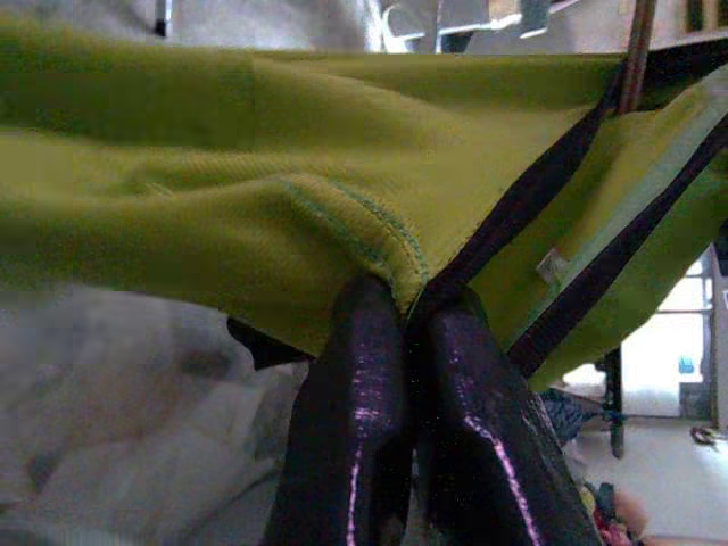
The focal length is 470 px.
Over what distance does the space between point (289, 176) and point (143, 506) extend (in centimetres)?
100.3

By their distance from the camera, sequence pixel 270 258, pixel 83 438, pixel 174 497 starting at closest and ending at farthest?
pixel 270 258
pixel 83 438
pixel 174 497

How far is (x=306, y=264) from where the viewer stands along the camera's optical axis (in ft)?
0.309

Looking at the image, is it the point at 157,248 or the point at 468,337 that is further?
the point at 157,248

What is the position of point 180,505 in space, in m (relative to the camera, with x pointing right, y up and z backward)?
(-0.390, -0.483, -0.957)

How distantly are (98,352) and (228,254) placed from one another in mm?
876

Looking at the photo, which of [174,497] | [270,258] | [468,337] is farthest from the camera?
[174,497]

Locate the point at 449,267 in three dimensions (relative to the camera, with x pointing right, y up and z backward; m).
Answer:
(0.014, 0.001, -0.078)

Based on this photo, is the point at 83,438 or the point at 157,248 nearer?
the point at 157,248

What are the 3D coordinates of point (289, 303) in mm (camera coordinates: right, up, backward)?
(-17, -6, -100)

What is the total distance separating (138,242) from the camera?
0.099 meters

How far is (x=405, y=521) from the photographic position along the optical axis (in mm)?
62

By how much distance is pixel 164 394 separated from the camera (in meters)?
0.935

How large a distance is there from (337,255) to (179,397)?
100.0cm

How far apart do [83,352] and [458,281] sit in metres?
0.909

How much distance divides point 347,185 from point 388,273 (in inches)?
1.05

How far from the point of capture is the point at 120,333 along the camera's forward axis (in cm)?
86.1

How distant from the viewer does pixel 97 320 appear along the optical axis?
0.830 m

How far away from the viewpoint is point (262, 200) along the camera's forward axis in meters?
0.097

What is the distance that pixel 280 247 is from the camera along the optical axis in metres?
0.096

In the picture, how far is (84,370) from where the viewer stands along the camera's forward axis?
2.663ft

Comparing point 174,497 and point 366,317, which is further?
point 174,497

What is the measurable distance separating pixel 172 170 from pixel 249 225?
0.044m
